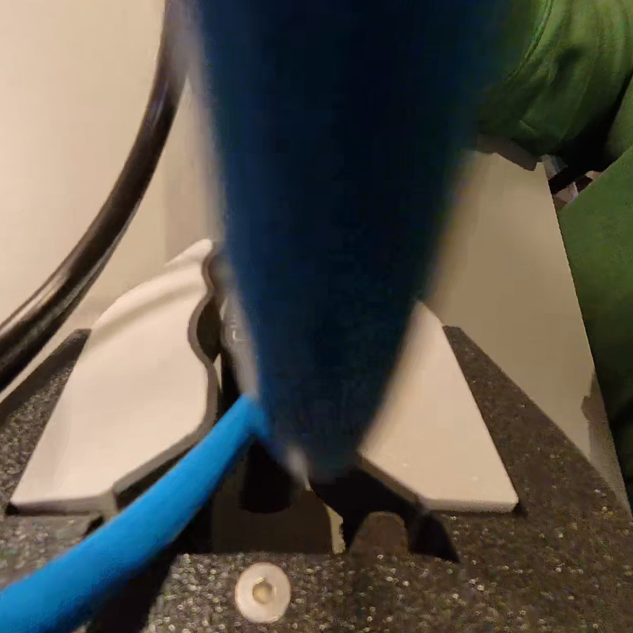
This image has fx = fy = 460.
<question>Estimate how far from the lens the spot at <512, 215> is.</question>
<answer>31.0 cm</answer>
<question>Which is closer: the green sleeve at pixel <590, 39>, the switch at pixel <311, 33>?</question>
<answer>the switch</answer>
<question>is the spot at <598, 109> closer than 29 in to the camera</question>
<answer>yep</answer>
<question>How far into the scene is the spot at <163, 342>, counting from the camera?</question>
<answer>8.7 cm</answer>
